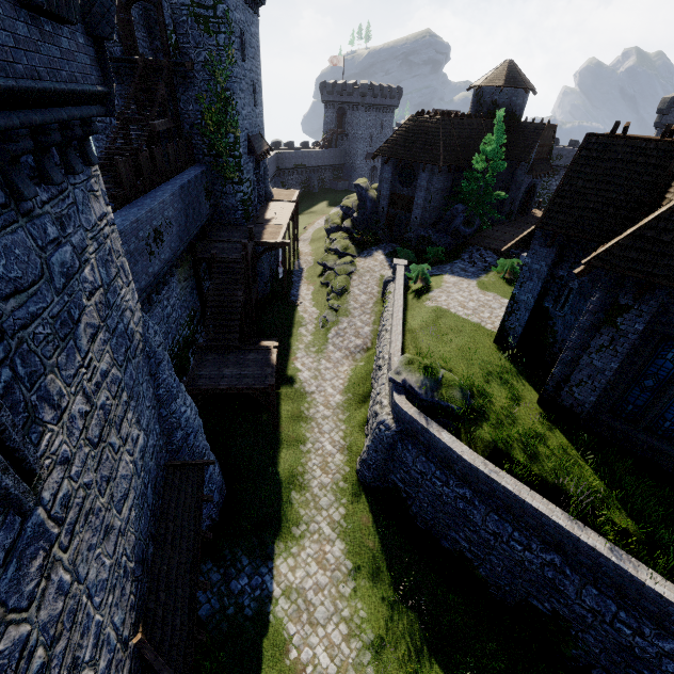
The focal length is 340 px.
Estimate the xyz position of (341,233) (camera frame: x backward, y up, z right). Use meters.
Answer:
(-34.57, 10.52, 0.50)

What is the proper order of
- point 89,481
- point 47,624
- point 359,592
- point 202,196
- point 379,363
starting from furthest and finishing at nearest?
point 202,196
point 379,363
point 359,592
point 89,481
point 47,624

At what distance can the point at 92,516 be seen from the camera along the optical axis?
230 inches

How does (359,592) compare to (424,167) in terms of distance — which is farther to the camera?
(424,167)

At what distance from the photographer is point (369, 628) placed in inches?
447

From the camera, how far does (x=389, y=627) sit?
11.5m

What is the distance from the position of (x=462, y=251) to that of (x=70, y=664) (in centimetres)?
3068

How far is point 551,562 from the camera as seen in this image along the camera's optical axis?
32.9 feet

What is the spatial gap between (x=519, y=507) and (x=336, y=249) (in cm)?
2652

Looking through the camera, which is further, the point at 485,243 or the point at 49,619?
the point at 485,243

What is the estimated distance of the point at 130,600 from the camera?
7030 millimetres

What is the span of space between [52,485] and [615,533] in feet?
43.6

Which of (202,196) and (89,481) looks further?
(202,196)

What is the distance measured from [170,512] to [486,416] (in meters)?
11.1

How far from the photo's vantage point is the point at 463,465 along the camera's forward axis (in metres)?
11.6

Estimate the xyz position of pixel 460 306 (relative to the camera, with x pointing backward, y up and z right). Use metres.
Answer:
(-20.29, 1.81, 7.32)

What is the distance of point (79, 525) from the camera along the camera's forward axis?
17.8ft

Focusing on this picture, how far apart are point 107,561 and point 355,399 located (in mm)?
14040

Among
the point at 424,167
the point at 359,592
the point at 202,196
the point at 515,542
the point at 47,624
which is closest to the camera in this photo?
the point at 47,624

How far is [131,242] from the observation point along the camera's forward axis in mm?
12522

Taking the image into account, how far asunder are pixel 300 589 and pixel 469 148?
34.4 meters

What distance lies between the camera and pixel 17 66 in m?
4.19

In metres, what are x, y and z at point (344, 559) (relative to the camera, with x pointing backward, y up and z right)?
(-13.08, -8.54, 0.31)
